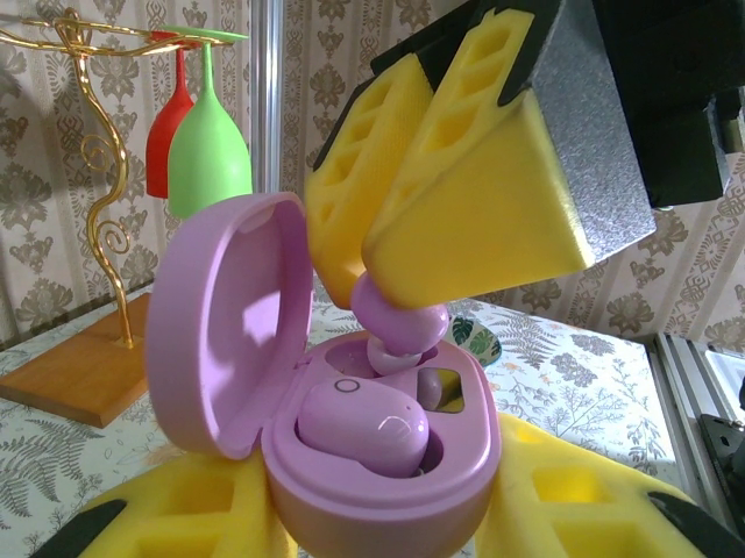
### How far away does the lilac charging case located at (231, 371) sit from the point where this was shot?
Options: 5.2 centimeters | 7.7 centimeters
7.7 centimeters

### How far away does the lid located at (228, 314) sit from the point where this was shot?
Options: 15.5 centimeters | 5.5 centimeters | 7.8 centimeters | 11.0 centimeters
7.8 centimeters

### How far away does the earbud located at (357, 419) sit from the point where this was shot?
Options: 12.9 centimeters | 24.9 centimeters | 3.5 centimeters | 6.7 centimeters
6.7 centimeters

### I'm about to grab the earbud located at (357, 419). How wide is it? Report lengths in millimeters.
13 millimeters

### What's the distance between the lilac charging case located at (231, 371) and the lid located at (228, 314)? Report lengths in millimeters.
10 millimeters

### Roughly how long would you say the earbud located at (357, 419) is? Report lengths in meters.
0.020 meters

